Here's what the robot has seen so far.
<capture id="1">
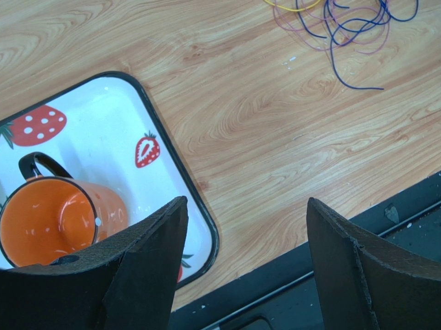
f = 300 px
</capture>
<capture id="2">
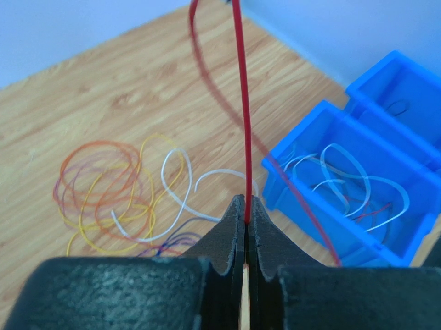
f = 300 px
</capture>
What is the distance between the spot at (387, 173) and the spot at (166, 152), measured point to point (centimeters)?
~35 cm
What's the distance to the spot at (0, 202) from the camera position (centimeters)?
~45 cm
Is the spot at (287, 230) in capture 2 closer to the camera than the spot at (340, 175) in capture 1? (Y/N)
N
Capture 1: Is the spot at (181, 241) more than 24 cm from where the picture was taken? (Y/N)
N
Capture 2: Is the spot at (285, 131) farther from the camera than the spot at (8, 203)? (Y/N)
Y
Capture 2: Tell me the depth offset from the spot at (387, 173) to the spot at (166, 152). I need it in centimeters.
~8 cm
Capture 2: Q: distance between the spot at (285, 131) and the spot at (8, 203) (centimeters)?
~45 cm
